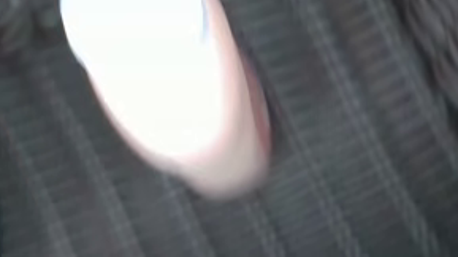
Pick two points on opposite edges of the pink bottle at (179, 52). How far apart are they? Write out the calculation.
Actual size ≈ 3.2 cm
Edges: (97, 94), (228, 28)
Size in the image = √((228 - 97)² + (94 - 28)²) = 147 px
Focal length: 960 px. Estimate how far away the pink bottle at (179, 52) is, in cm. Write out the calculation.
Depth = focal length · actual size / size in the image = 960 · 3.2 / 147 = 20.9 cm
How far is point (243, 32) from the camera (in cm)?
31.2
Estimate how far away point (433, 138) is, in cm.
30.3
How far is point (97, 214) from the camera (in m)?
0.310
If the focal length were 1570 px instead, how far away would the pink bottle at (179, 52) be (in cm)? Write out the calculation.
Depth = focal length · actual size / size in the image = 1570 · 3.2 / 147 = 34.2 cm
